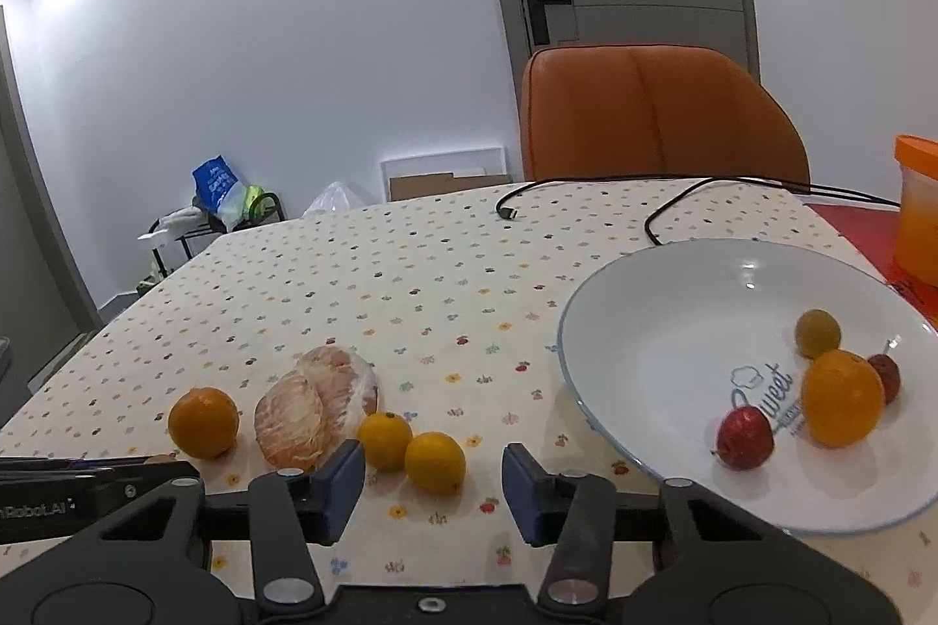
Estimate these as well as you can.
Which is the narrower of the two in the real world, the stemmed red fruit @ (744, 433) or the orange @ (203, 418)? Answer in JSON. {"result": "stemmed red fruit"}
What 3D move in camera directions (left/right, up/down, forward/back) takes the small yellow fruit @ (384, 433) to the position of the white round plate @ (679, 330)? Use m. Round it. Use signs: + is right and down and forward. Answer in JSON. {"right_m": 0.15, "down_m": -0.04, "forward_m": 0.03}
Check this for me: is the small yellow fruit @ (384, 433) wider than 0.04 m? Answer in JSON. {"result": false}
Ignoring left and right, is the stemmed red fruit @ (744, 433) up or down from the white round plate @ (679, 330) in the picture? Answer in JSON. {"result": "down"}
